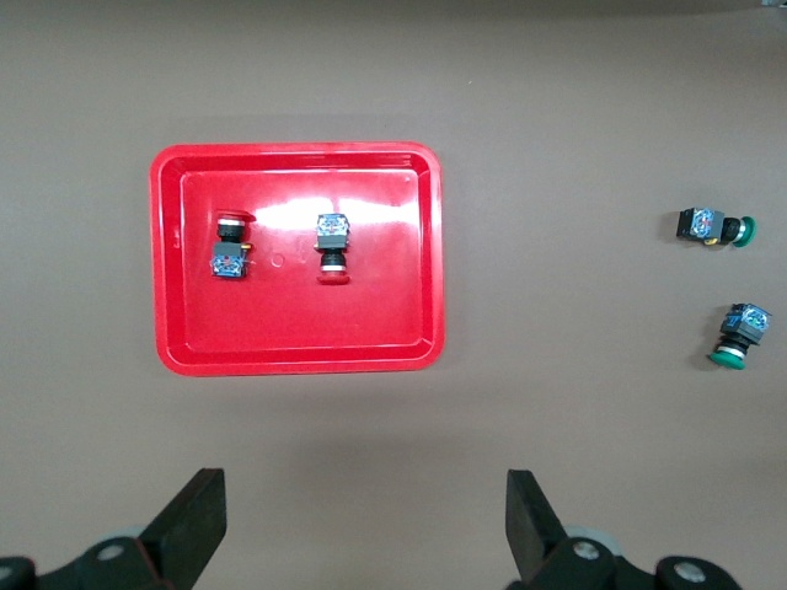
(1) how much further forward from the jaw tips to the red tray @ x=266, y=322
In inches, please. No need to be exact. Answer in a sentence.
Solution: Measured along the approach axis, the fingertips are short of the red tray by 16 inches.
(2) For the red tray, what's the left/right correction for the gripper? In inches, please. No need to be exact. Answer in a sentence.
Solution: The arm's lateral step to align the jaws with the red tray is 6 inches left.
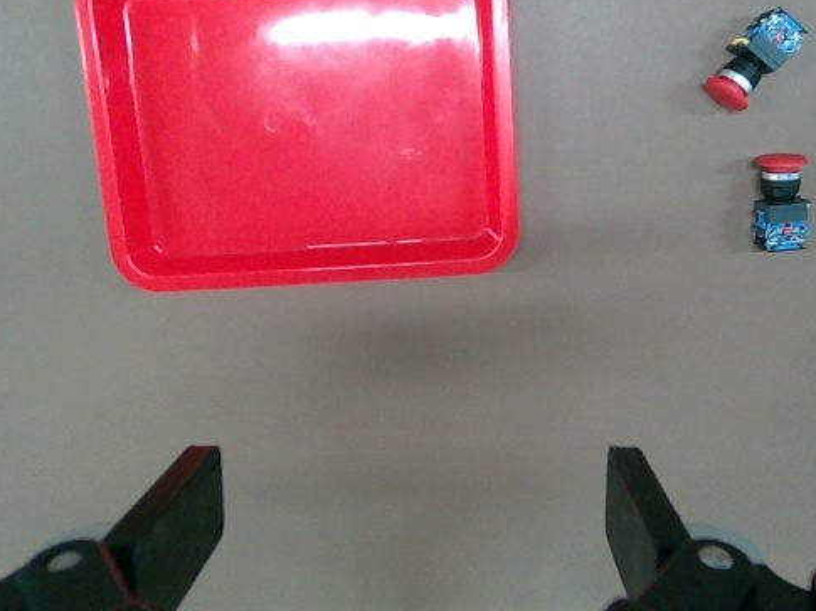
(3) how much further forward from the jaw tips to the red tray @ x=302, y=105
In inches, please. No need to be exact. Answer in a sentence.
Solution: Measured along the approach axis, the fingertips are short of the red tray by 15 inches.
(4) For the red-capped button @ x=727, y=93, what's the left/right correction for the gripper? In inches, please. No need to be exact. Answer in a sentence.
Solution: The arm's lateral step to align the jaws with the red-capped button @ x=727, y=93 is 9 inches right.
